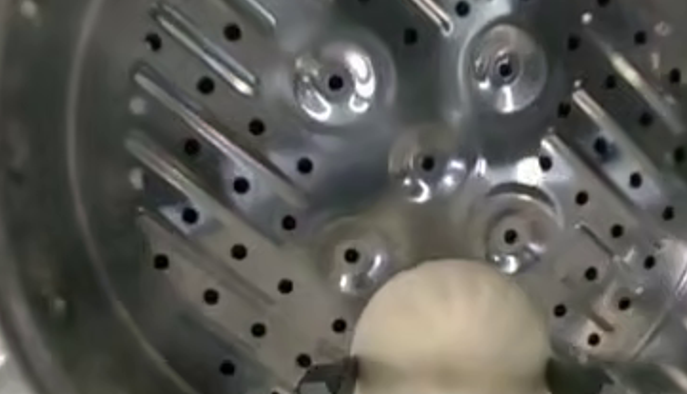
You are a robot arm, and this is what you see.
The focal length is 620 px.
Measure how far the surface at 176,170 and the surface at 484,168 are from each other. Measure in inches. Just the number. 5
depth of the surface at 484,168
Measure in inches. Just the number. 10
Work out how far the surface at 170,6 is from the camera's viewpoint. Measure in inches. Just the number. 9
How far does the camera sit from the surface at 335,94? Measure in inches. Just the number. 10
Okay, the surface at 6,162 versus the surface at 176,170: which one's closer to the camera? surface at 6,162
Report the depth value at the surface at 280,335. Measure in inches. Just the number. 11
